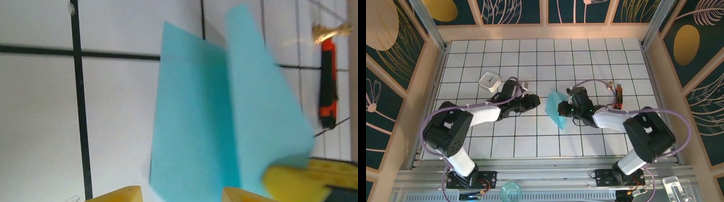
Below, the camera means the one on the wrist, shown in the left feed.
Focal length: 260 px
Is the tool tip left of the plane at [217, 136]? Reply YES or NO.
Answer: YES
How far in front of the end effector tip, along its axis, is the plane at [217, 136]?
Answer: Along the gripper's pointing direction, the plane at [217, 136] lies ahead of the fingertips by 104 mm.
